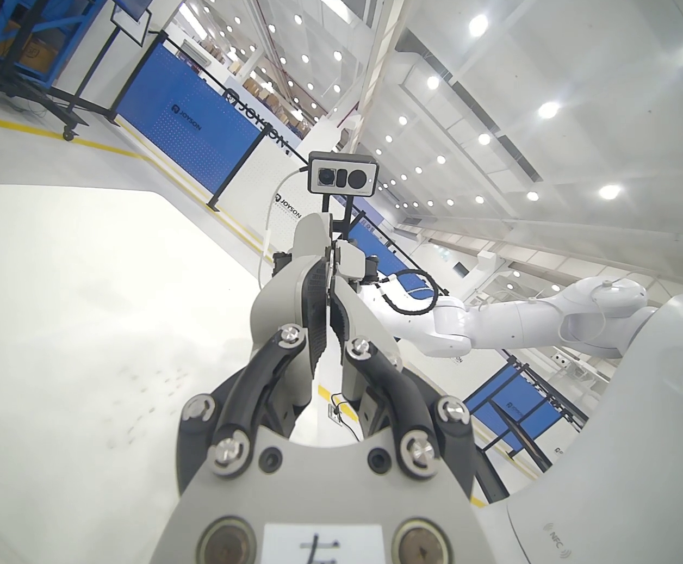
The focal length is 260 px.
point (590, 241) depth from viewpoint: 4.14 m.
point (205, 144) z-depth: 2.74 m.
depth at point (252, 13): 4.62 m.
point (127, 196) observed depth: 0.51 m.
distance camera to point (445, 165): 5.42 m.
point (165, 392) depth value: 0.28 m.
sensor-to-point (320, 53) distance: 4.89 m.
